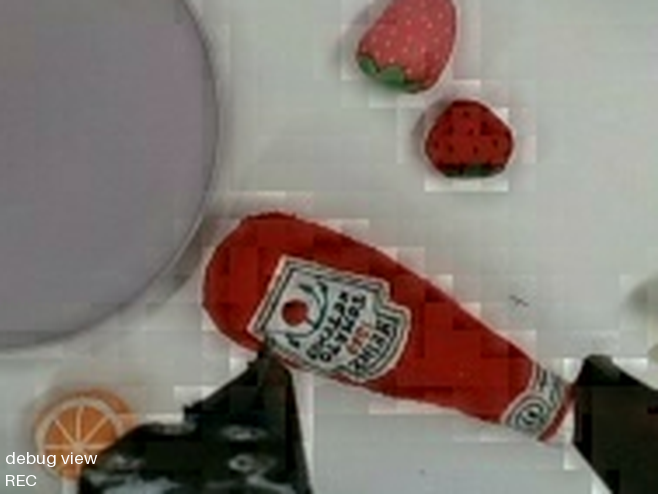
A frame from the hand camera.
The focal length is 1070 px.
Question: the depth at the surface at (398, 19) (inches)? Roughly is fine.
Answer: Approximately 22 in.

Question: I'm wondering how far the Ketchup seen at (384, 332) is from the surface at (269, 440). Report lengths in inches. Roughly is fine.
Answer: Approximately 16 in.

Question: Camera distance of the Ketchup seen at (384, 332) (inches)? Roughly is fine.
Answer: Approximately 21 in.

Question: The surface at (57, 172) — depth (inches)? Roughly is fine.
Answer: Approximately 21 in.

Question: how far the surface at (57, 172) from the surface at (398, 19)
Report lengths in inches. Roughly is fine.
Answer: Approximately 8 in.

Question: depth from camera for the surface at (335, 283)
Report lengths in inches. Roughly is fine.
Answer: Approximately 21 in.

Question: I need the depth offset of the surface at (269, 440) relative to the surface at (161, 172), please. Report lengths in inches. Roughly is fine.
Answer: Approximately -16 in.

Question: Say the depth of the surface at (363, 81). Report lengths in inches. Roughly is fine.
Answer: Approximately 23 in.

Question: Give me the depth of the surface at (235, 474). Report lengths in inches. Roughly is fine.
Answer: Approximately 5 in.

